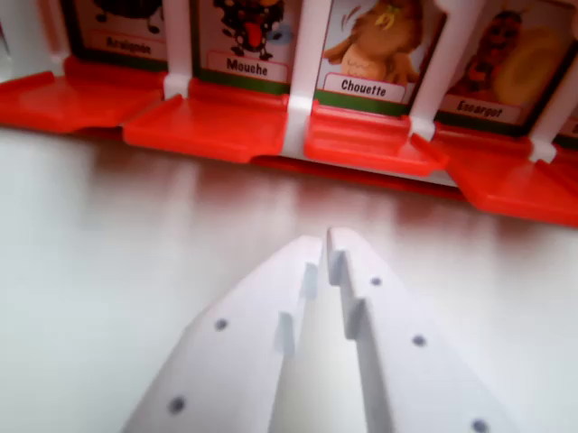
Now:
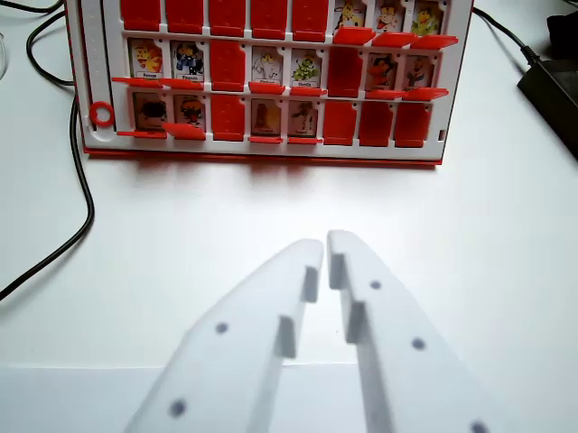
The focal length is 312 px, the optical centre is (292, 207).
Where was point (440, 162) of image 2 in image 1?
out of view
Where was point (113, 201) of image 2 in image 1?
[22, 267]
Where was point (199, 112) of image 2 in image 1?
[276, 16]
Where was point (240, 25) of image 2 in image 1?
out of view
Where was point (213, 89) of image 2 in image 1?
out of view
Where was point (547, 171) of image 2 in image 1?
out of view
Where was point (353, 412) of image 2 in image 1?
out of view
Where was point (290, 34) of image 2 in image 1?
out of view
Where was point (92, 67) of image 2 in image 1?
out of view
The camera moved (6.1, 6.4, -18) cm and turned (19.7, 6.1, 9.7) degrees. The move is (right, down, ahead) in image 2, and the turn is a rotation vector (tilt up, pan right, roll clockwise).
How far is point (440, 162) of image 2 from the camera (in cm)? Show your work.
In image 1: out of view, so can't triangulate
Depth ≈ 28.5 cm
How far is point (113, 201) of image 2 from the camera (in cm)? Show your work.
In image 1: (22, 267)
Lens distortion: small
Corrected for the turn = (22, 267) rotated by (-19.7, -6.1, -9.7) degrees = (-73, 474)
Shift in y = 474 - 201 = 273 px
Pixels from centre = 474 - 207 = 267 px
Depth = (focal length × move down - pixels from centre × move ahead) / shift = (312 × 6.4 - 267 × (-18)) / 273 = (1996.8 - (-4806)) / 273 = 6802.8 / 273 = 24.9 cm
